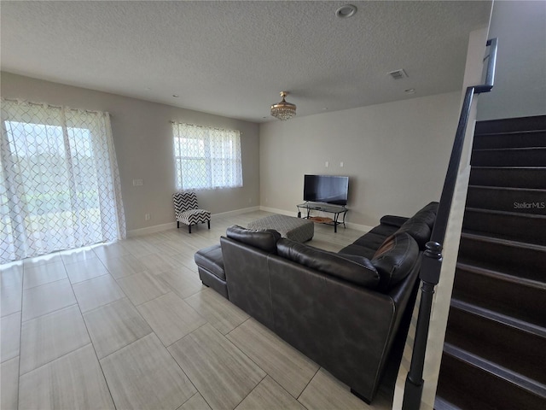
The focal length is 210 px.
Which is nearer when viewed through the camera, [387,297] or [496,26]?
[387,297]

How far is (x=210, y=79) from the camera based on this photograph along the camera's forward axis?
2.96 m

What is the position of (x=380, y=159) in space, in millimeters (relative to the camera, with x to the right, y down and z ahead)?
(2195, -936, 4238)

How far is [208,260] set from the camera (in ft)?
7.43

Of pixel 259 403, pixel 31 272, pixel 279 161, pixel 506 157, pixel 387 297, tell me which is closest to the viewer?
pixel 387 297

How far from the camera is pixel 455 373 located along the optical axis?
1.15m

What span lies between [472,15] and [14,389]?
14.0 ft

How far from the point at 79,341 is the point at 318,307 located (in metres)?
1.96

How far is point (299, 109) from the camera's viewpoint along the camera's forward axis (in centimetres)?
462

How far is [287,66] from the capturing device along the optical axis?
2562 millimetres

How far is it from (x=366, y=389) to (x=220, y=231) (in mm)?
3763

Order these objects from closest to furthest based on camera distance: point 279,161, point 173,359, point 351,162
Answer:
point 173,359 → point 351,162 → point 279,161

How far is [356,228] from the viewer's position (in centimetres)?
471

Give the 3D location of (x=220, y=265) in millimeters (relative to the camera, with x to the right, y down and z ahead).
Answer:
(-546, 626, 2152)

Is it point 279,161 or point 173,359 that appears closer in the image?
point 173,359

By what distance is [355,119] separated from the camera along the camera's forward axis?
4.44 metres

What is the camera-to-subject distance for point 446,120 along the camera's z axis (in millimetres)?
3492

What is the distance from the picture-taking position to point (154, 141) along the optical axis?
4234mm

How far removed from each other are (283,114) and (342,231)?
2741mm

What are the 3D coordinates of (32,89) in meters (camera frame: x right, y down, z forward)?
(-3.45, -1.66, 2.97)

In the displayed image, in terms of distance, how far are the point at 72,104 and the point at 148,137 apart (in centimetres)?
113

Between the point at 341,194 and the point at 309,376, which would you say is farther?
the point at 341,194

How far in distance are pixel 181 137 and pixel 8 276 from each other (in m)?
3.38
